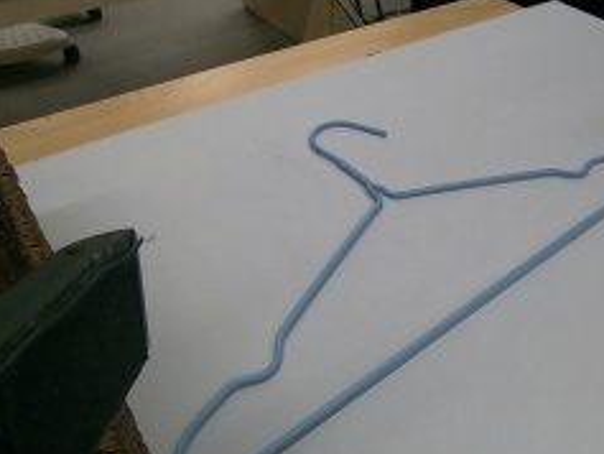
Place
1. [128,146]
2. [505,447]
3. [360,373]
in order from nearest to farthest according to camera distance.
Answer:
[505,447] → [360,373] → [128,146]

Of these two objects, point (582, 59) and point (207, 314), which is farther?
point (582, 59)

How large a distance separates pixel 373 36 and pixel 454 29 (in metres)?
0.094

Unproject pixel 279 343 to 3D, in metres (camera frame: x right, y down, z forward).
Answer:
(-0.011, 0.060, 0.291)

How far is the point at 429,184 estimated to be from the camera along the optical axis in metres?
0.387

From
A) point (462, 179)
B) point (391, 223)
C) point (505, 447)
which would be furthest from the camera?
point (462, 179)

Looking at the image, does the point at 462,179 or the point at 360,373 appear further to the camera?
the point at 462,179

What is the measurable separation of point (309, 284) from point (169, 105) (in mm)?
261

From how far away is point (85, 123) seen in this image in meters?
0.482

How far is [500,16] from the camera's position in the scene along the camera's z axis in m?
0.634

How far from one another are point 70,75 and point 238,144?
4.910 feet

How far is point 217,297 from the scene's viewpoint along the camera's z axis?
0.316m

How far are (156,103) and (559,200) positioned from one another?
0.350 m

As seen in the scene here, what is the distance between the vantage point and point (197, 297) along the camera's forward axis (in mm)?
317

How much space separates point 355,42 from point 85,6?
1.002m

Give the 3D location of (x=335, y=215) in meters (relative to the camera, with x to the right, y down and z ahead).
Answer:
(0.022, -0.008, 0.366)

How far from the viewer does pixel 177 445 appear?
0.252 metres

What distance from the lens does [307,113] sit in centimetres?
45.8

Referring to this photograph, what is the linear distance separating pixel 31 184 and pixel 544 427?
1.163 feet

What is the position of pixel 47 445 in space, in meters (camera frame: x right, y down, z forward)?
(-0.031, 0.026, 0.068)

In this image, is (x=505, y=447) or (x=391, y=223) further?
(x=391, y=223)

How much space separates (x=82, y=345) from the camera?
0.250 feet

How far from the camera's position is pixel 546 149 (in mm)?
419
